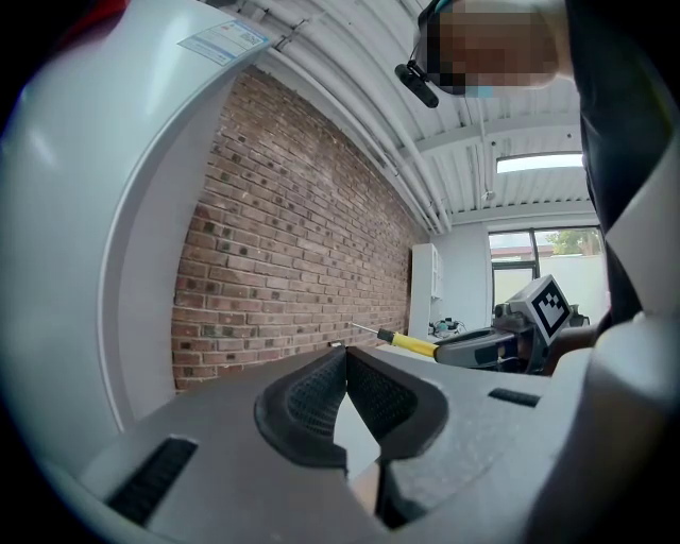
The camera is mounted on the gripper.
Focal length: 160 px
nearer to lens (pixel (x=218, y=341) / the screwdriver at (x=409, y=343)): screwdriver at (x=409, y=343)
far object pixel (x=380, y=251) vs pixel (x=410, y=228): pixel (x=410, y=228)
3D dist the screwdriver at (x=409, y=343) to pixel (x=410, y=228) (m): 2.29
